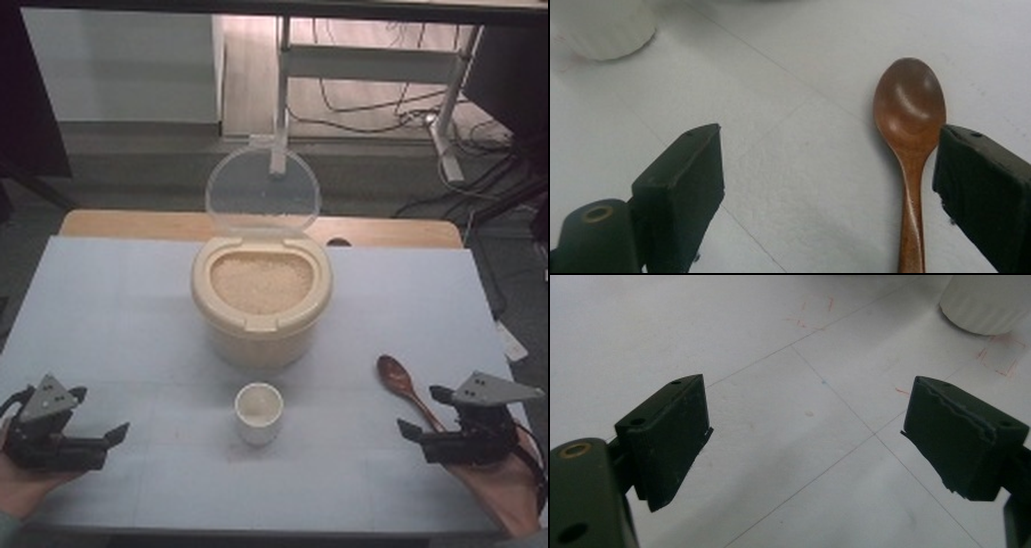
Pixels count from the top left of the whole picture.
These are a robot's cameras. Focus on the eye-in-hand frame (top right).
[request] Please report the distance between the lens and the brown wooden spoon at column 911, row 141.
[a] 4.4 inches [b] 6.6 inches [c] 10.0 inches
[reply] [b]
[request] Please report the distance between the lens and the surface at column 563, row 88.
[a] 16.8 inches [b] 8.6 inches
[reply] [b]
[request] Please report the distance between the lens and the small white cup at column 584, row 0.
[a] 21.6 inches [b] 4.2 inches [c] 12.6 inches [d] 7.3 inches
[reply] [d]
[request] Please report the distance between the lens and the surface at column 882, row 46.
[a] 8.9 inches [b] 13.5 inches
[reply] [a]
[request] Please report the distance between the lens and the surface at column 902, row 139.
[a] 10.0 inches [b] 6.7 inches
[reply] [b]
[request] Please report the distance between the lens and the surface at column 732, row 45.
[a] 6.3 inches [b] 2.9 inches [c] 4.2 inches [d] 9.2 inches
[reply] [d]
